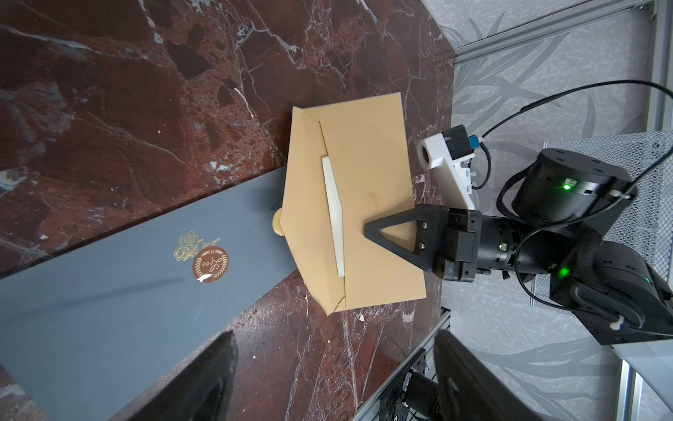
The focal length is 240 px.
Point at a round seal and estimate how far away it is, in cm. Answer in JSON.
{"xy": [209, 266], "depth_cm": 20.5}
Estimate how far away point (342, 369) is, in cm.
35.8
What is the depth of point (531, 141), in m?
0.610
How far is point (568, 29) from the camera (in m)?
0.554
